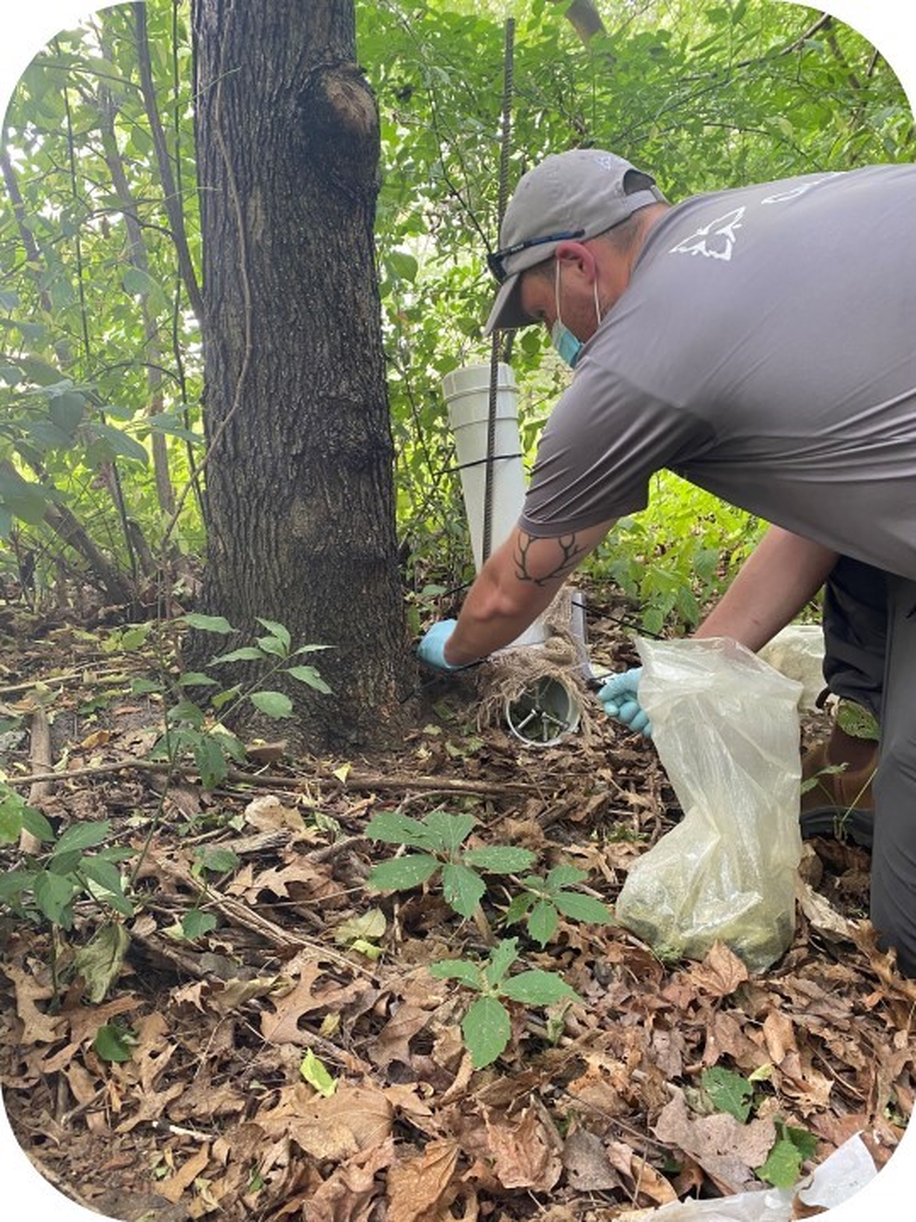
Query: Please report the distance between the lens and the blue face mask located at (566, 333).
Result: It's roughly 1.46m from the lens.
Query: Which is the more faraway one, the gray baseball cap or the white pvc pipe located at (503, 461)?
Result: It would be the white pvc pipe.
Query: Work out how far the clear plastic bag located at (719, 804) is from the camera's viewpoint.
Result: 1.24m from the camera.
